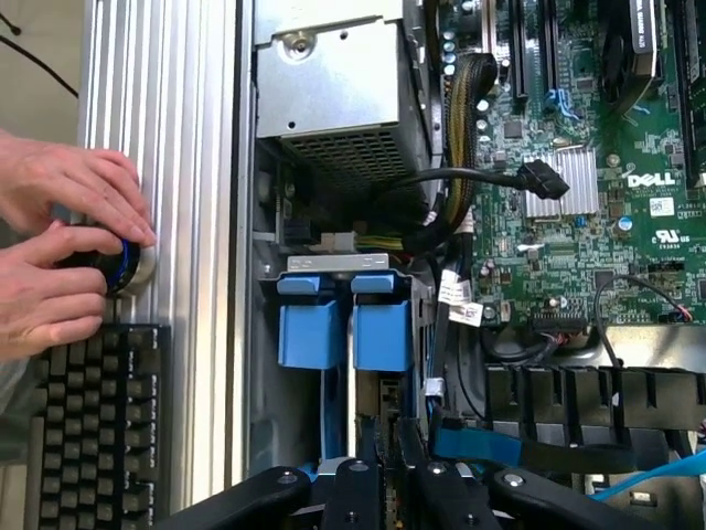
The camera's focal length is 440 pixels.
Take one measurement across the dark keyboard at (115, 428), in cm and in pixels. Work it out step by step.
Actual size ≈ 12.1 cm
Edge pixels: (31, 425), (167, 431)
Size in pixels = √((167 − 31)² + (431 − 425)²) = 136 px
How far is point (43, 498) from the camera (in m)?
0.359
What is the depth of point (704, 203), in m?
0.270
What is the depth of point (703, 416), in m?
0.197
